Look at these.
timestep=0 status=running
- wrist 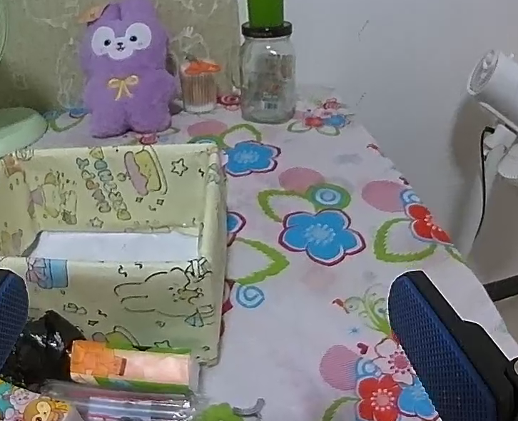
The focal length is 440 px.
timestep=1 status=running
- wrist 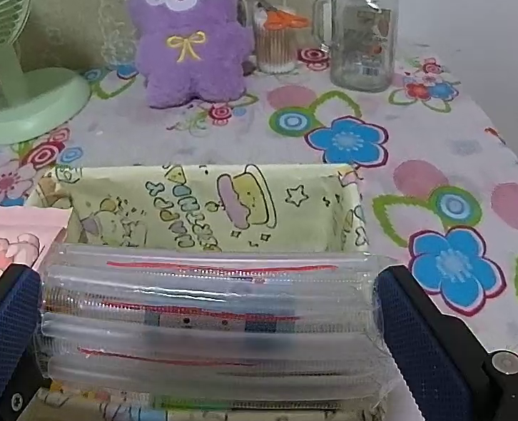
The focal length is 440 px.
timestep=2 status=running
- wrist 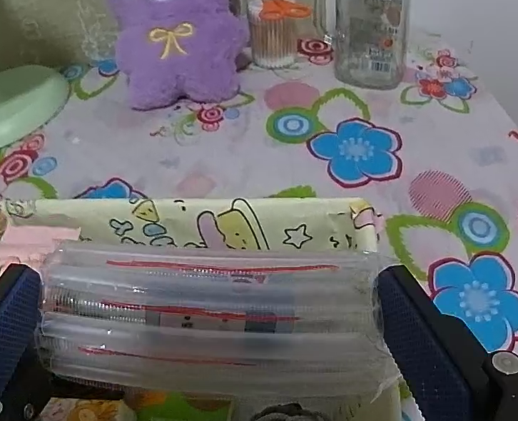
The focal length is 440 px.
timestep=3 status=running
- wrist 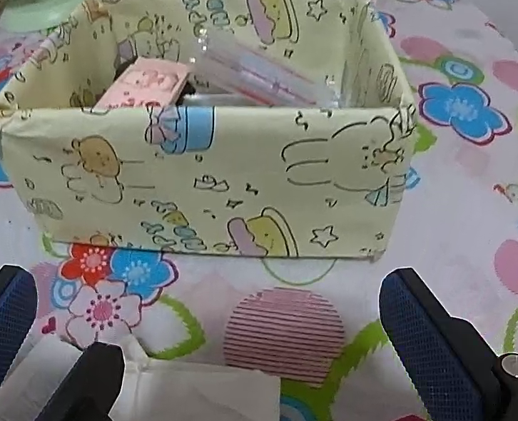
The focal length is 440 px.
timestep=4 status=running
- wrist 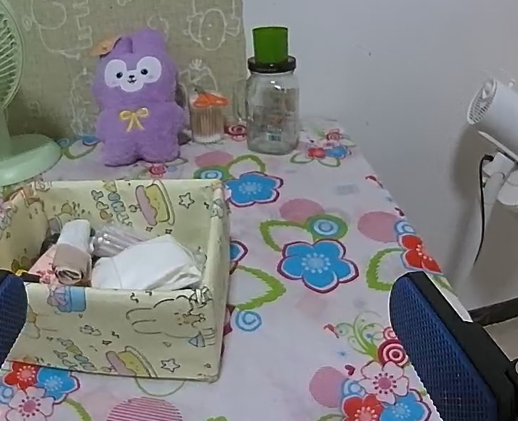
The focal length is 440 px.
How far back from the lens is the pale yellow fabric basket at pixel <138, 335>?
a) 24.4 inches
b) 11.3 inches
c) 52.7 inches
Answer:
b) 11.3 inches
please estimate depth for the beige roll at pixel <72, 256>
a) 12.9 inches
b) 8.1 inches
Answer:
a) 12.9 inches
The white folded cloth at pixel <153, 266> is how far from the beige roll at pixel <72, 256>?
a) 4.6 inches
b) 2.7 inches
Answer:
b) 2.7 inches
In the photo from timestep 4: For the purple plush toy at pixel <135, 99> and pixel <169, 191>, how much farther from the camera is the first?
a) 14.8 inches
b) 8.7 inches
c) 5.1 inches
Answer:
b) 8.7 inches
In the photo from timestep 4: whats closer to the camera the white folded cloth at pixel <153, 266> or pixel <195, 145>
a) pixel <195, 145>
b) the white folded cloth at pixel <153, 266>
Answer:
b) the white folded cloth at pixel <153, 266>
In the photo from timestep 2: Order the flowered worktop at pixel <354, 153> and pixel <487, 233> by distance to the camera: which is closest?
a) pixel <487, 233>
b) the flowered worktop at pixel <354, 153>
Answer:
a) pixel <487, 233>
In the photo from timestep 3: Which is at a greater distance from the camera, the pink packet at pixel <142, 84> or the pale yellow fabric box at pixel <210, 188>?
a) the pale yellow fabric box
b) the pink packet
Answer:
b) the pink packet
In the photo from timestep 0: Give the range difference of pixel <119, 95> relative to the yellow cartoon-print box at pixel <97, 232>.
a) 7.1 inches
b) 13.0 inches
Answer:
a) 7.1 inches
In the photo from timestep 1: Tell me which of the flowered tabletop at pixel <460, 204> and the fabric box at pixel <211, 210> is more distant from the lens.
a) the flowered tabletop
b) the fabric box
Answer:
a) the flowered tabletop
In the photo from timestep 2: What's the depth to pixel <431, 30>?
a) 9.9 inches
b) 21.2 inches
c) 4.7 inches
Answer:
b) 21.2 inches
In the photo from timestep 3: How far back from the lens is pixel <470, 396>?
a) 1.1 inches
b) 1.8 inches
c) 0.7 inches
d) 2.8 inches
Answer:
d) 2.8 inches
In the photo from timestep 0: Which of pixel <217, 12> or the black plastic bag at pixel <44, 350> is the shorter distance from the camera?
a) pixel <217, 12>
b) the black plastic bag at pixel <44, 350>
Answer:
b) the black plastic bag at pixel <44, 350>
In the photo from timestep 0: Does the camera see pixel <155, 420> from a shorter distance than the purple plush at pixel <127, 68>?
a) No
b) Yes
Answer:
b) Yes
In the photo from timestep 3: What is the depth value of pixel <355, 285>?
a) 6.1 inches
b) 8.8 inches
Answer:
b) 8.8 inches
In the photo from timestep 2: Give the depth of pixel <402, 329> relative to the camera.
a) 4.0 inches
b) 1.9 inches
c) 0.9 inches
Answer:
a) 4.0 inches
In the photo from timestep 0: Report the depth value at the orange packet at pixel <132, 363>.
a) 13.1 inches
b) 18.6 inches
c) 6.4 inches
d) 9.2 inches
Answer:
d) 9.2 inches
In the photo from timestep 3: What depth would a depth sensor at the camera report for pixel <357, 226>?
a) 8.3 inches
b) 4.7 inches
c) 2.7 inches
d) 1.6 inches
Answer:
a) 8.3 inches
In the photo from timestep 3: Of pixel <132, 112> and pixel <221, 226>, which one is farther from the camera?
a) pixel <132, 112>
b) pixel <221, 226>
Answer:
b) pixel <221, 226>
